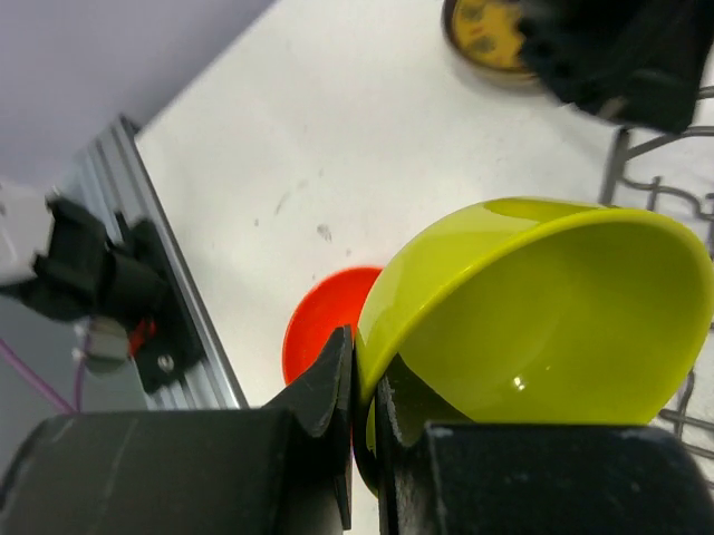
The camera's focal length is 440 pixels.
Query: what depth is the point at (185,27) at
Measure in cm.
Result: approx. 54.4 centimeters
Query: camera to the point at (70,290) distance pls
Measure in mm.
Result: approx. 345 millimeters
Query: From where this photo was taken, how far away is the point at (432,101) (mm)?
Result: approx. 392 millimeters
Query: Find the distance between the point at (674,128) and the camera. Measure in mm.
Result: approx. 214 millimeters
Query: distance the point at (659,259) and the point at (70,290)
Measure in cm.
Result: approx. 38.8 centimeters
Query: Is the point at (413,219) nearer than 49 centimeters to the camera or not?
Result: yes
